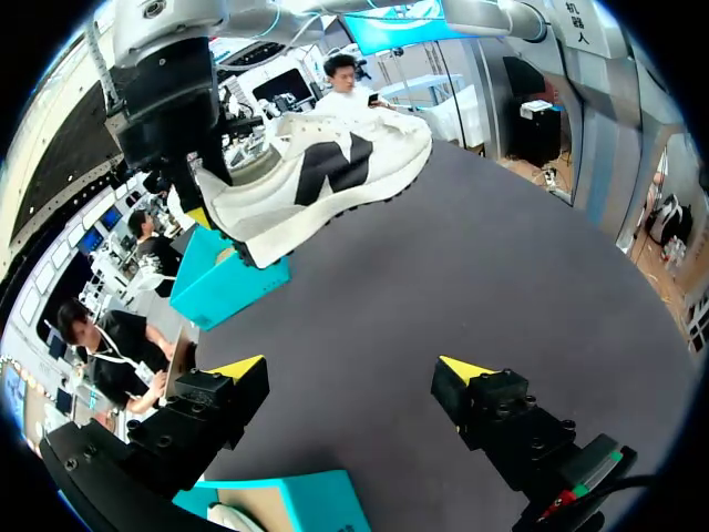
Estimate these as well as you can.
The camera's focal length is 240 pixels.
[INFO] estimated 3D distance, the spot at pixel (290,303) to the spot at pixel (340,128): 37.3 cm.
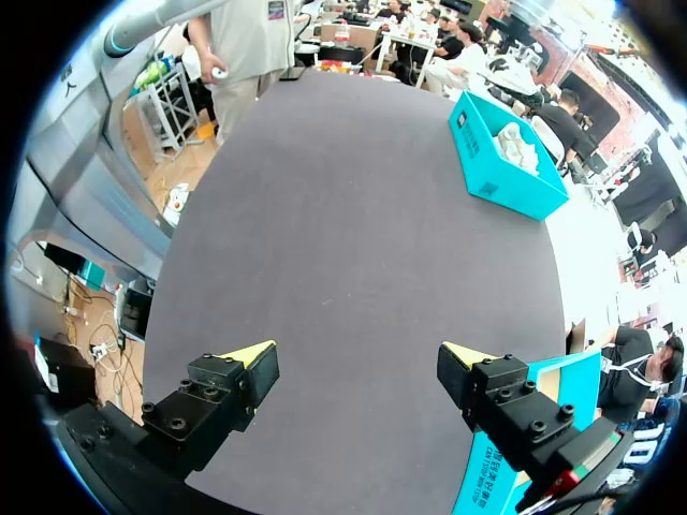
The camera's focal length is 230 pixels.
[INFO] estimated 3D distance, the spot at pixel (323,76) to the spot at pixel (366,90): 20.0 cm.
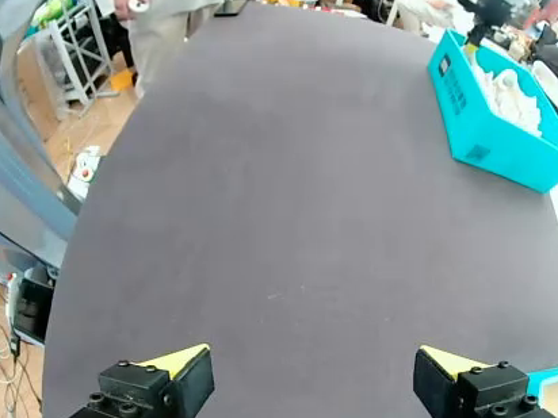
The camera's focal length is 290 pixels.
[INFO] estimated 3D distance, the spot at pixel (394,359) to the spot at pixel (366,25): 92.0 cm.
